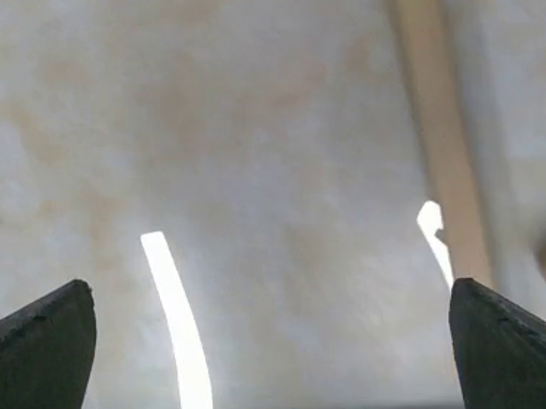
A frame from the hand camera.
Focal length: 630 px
1. Quick one: pixel (128, 246) or pixel (404, 166), which is farther out from the camera? Format: JSON
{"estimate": "pixel (128, 246)"}
2. Can you tell how far pixel (363, 185) is from the camera, in mm? Format: JSON
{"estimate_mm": 268}
3. Tell me the distance from the viewpoint to pixel (198, 316). I need it in mm. Format: JSON
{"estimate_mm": 302}
4. From where this photo was taken, how far away is pixel (191, 331), in mm? Format: JSON
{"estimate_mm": 305}
5. Give the depth of pixel (332, 366) relative to the camera. I need it in mm. Format: JSON
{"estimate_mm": 284}
